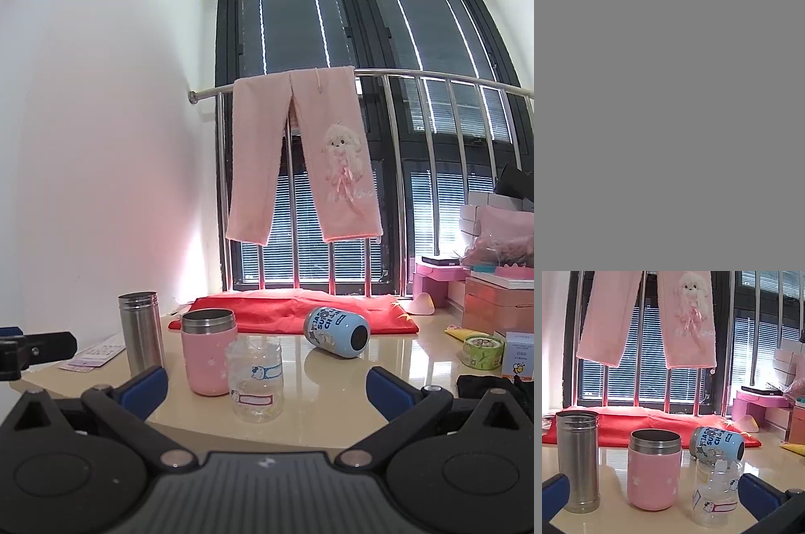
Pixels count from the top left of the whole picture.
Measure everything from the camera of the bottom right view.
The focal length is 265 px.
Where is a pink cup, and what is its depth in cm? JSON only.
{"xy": [654, 469], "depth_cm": 36.8}
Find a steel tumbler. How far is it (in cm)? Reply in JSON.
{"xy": [578, 461], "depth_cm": 35.7}
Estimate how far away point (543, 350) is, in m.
0.996
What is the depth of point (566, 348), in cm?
111.4
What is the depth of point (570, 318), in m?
1.078
